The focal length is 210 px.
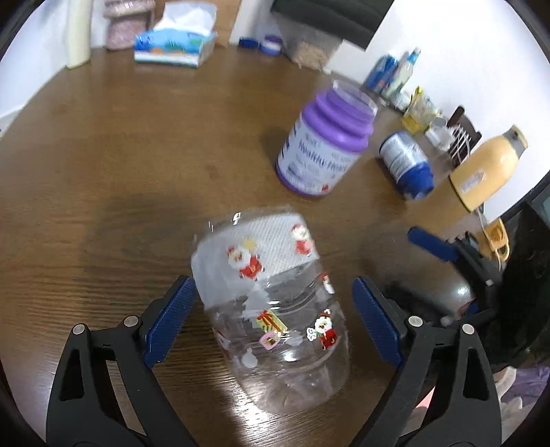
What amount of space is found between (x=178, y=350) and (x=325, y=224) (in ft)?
0.534

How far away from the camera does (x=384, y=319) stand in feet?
0.236

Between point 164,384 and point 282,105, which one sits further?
point 282,105

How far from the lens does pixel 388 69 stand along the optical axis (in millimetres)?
519

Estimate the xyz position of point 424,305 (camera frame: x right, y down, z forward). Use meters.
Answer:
(0.097, 0.056, 0.103)

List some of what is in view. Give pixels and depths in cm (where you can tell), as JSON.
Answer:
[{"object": "clear cup", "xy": [272, 309]}, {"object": "wooden worktop", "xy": [120, 155], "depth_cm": 15.6}]

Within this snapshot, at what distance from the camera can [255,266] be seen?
0.287ft

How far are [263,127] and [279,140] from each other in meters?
0.027

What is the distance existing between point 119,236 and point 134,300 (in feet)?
0.159

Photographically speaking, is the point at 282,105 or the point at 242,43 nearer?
the point at 282,105

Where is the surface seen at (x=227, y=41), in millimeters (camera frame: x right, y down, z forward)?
(-115, -444, 381)

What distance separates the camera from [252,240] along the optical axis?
0.092 meters

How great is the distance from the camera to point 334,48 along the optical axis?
0.421m

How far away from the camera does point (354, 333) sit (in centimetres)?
14.9

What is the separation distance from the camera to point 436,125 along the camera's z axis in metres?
0.603

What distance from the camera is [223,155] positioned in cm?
19.7

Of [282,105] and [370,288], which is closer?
[370,288]

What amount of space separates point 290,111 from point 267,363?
1.010ft
